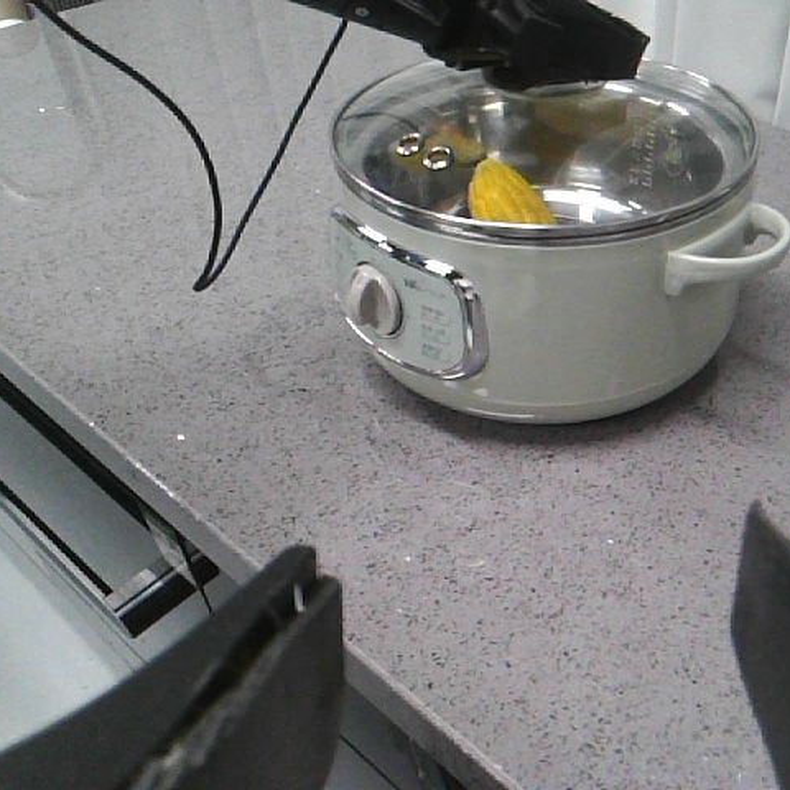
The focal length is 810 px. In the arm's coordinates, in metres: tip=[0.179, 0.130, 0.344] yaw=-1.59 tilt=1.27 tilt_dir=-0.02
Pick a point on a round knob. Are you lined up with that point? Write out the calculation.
Round knob: pixel (374, 305)
Going straight down, the gripper lands: below the picture
Error right in the picture ≈ -0.081 m
Error up in the picture ≈ 0.282 m
Picture right, in the arm's axes = (cos(yaw), sin(yaw)) = (cos(-1.59), sin(-1.59)) = (-0.019, -1.000)
Picture up, in the arm's axes = (-sin(yaw), cos(yaw)) = (1.000, -0.019)
Move = error right × picture right + error up × picture up = -0.081 × (-0.019, -1.000) + 0.282 × (1.000, -0.019) = (0.284, 0.076) m
Goal = tip + move = (0.179, 0.130) + (0.284, 0.076) = (0.463, 0.206) m
Length of the move = √(0.284² + 0.076²) = 0.294 m
Lined up (within 0.02 m)? 0.294 ≥ 0.02, so no
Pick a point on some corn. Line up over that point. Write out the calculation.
Corn: pixel (501, 193)
Going straight down, the gripper lands: below the picture
Error right in the picture ≈ -0.016 m
Error up in the picture ≈ 0.389 m
Picture right, in the arm's axes = (cos(yaw), sin(yaw)) = (cos(-1.59), sin(-1.59)) = (-0.019, -1.000)
Picture up, in the arm's axes = (-sin(yaw), cos(yaw)) = (1.000, -0.019)
Move = error right × picture right + error up × picture up = -0.016 × (-0.019, -1.000) + 0.389 × (1.000, -0.019) = (0.389, 0.009) m
Goal = tip + move = (0.179, 0.130) + (0.389, 0.009) = (0.568, 0.139) m
Length of the move = √(0.389² + 0.009²) = 0.389 m
Lined up to begin with (within 0.02 m)? 0.389 ≥ 0.02, so no
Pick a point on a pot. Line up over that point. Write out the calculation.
Pot: pixel (575, 320)
Going straight down, the gripper lands: below the picture
Error right in the picture ≈ 0.022 m
Error up in the picture ≈ 0.259 m
Picture right, in the arm's axes = (cos(yaw), sin(yaw)) = (cos(-1.59), sin(-1.59)) = (-0.019, -1.000)
Picture up, in the arm's axes = (-sin(yaw), cos(yaw)) = (1.000, -0.019)
Move = error right × picture right + error up × picture up = 0.022 × (-0.019, -1.000) + 0.259 × (1.000, -0.019) = (0.259, -0.027) m
Goal = tip + move = (0.179, 0.130) + (0.259, -0.027) = (0.438, 0.103) m
Length of the move = √(0.259² + (-0.027)²) = 0.260 m
Lined up to begin with (within 0.02 m)? 0.260 ≥ 0.02, so no
